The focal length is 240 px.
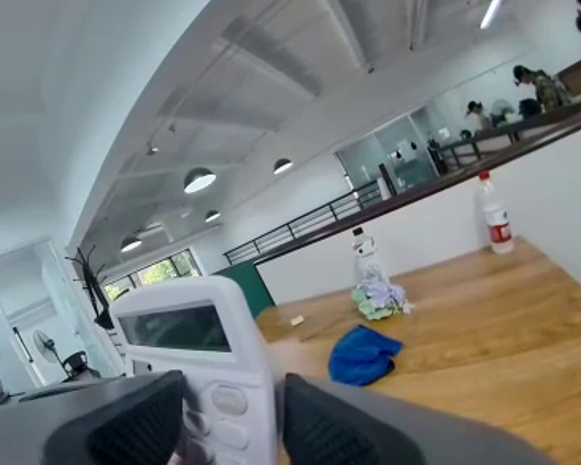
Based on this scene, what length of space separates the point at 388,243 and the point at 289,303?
0.463 m

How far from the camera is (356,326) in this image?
62.3 centimetres

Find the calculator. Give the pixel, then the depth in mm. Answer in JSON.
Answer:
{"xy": [218, 416], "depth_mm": 77}

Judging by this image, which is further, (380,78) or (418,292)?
(380,78)

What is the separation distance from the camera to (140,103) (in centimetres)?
121.4

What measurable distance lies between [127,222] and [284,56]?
191.65 inches

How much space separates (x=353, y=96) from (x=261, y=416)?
20.676 ft

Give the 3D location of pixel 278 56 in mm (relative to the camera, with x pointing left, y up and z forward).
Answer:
(64, 3002, 3708)

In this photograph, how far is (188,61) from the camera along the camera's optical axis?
1.135 metres

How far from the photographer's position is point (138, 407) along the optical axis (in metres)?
0.054

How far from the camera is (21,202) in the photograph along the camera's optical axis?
190.8 centimetres

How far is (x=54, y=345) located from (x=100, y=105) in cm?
426.3

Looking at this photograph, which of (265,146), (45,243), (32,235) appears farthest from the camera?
(265,146)

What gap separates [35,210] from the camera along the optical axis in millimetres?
2082

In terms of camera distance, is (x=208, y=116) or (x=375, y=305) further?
(x=208, y=116)

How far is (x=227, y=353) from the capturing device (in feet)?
0.267

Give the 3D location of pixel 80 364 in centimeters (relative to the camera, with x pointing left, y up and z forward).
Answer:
(353.4, -227.3, 271.5)

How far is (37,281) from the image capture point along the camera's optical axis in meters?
2.672
